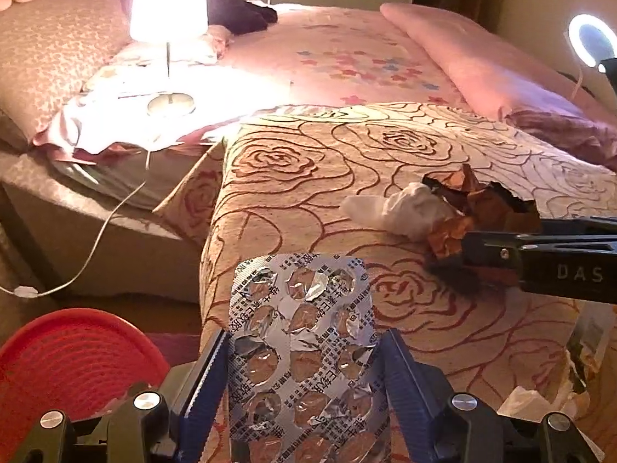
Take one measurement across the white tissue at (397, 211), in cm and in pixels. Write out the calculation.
Physical size ≈ 3.2 cm
Endpoints: (391, 233), (405, 187)
Apparent size = sqrt((405 - 391)^2 + (233 - 187)^2) = 48 px
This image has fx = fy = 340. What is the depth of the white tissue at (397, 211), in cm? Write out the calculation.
Depth = focal length * physical size / apparent size = 340 * 3.2 / 48 = 22.7 cm
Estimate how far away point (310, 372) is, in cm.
11.1
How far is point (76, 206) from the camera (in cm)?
59.2
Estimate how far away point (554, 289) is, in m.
0.110
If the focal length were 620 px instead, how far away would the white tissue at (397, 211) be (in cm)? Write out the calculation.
Depth = focal length * physical size / apparent size = 620 * 3.2 / 48 = 41.3 cm
